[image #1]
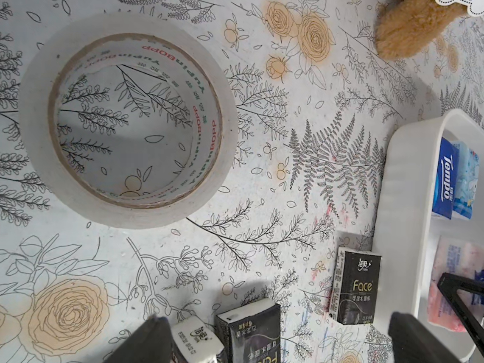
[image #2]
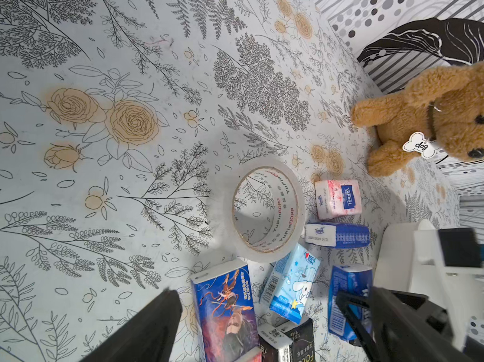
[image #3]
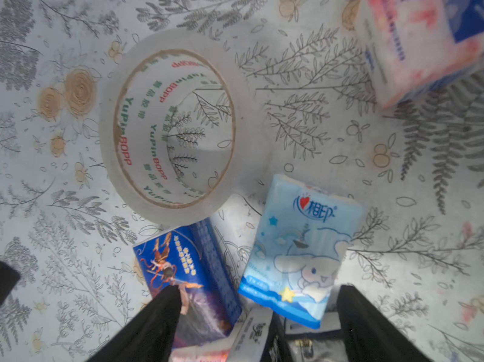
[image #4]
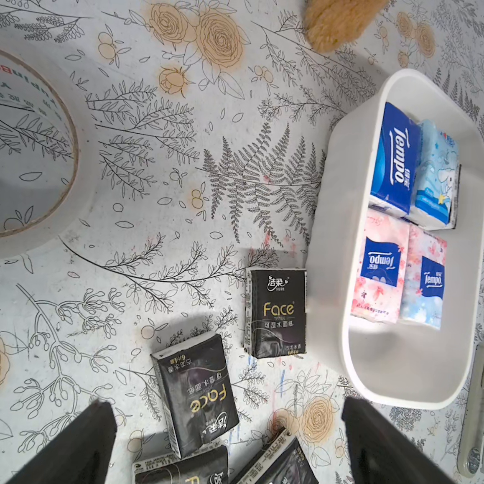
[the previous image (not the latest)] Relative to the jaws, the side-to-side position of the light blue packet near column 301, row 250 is 2.2 centimeters right.
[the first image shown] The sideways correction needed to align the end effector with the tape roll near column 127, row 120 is 9.0 centimeters left.
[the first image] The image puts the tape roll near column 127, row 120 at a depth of 17.6 centimeters.
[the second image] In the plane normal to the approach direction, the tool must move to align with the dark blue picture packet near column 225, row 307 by 4.0 centimeters left and 8.7 centimeters down.
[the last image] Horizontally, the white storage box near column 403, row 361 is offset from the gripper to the right.
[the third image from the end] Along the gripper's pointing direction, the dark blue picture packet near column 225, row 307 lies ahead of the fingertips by 5.3 centimeters.
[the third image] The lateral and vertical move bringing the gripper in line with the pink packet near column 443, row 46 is 7.9 centimeters right and 9.7 centimeters up.
